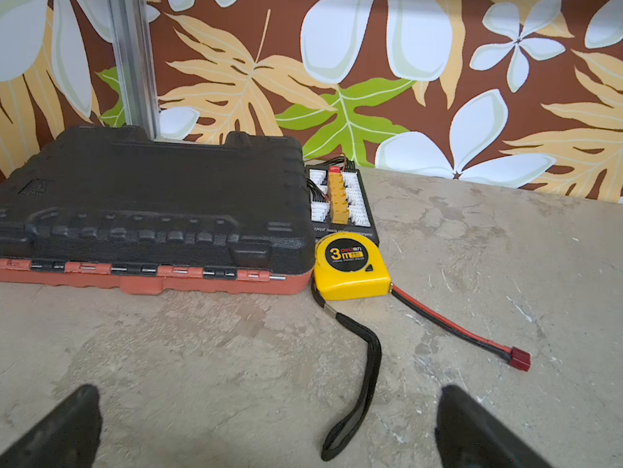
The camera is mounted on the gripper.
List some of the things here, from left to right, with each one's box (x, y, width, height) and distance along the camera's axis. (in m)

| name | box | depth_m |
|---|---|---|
| yellow tape measure | [314, 232, 78, 69] | 0.274 |
| red and black cable | [391, 284, 140, 87] | 0.235 |

